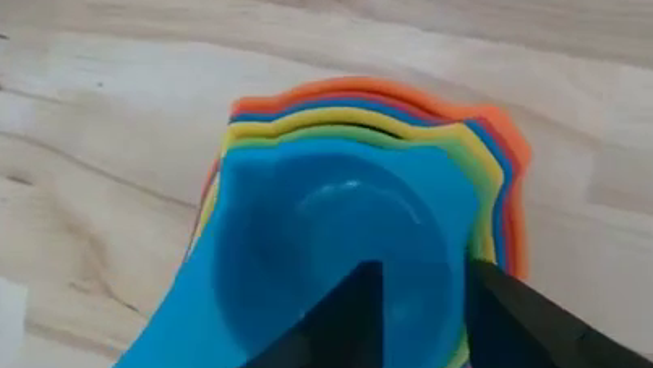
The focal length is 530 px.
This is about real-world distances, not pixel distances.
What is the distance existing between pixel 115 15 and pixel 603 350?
0.205m

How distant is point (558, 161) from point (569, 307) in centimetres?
4.8

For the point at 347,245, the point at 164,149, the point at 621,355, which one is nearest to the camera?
the point at 621,355

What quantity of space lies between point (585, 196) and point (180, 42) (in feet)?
0.505

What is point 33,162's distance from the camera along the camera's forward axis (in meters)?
0.229

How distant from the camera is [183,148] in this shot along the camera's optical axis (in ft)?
0.676

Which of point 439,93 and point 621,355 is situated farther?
point 439,93

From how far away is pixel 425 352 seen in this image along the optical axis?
0.381 ft

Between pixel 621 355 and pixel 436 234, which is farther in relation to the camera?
pixel 436 234

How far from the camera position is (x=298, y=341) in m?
0.070

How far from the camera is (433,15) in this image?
0.172 meters

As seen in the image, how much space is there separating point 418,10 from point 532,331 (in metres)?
0.129

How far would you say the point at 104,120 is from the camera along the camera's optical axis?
0.216m

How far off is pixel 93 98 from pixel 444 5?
140 mm

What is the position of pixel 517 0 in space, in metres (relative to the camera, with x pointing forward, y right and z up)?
(0.163, 0.061, 0.058)

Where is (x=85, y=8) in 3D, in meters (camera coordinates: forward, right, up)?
(0.214, -0.093, 0.068)

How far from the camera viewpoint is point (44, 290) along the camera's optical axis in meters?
0.233

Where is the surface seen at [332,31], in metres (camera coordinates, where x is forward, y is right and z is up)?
(0.183, 0.003, 0.053)

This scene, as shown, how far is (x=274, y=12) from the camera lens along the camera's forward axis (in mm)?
190

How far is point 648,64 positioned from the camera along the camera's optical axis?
15.2 cm

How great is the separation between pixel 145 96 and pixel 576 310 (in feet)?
0.573

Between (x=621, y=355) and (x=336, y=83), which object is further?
(x=336, y=83)

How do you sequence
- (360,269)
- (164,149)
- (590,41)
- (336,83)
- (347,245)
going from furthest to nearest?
(164,149) > (336,83) > (590,41) > (347,245) > (360,269)
